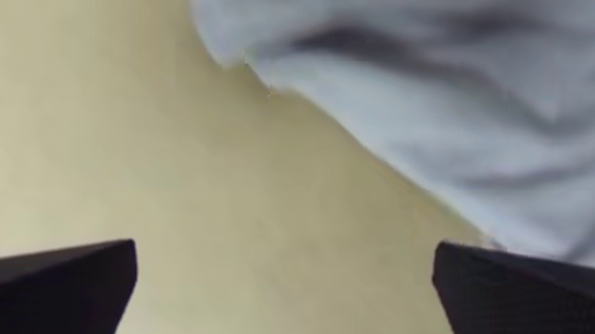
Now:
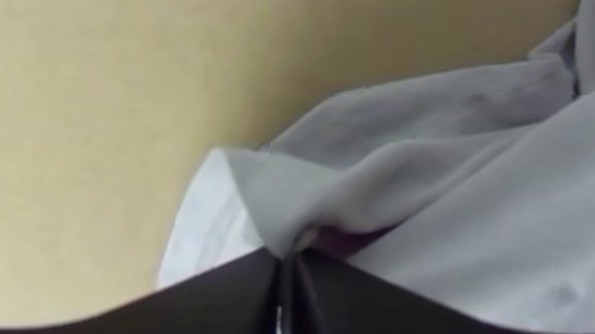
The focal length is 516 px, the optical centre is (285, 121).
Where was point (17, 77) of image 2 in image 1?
out of view
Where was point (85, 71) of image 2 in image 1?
out of view
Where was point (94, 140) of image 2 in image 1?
out of view
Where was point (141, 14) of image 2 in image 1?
out of view
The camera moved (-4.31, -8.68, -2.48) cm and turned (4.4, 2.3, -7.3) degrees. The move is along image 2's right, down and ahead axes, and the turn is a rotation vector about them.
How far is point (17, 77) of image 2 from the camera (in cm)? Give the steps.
Same point in image 1: out of view, so can't triangulate
Estimated depth ≈ 24.1 cm
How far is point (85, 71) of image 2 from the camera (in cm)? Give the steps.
Same point in image 1: out of view, so can't triangulate
Estimated depth ≈ 24.5 cm
